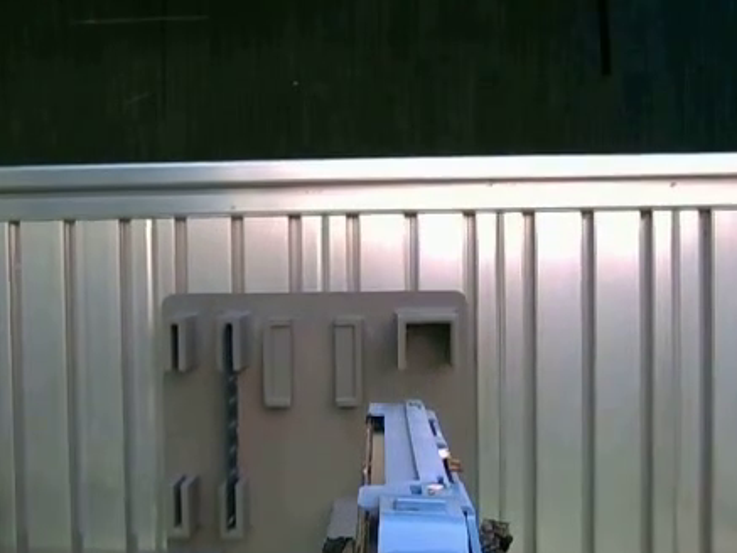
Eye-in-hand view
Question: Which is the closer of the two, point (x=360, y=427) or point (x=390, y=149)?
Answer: point (x=360, y=427)

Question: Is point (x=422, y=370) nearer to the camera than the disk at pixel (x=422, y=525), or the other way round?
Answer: the disk at pixel (x=422, y=525)

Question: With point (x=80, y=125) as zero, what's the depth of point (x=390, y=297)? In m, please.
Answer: around -0.846 m

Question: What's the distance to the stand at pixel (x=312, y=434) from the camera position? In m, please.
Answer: around 0.448 m

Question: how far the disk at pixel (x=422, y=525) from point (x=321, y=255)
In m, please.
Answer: around 0.330 m

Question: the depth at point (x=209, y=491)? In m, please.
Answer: around 0.451 m

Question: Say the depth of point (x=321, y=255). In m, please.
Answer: around 0.457 m

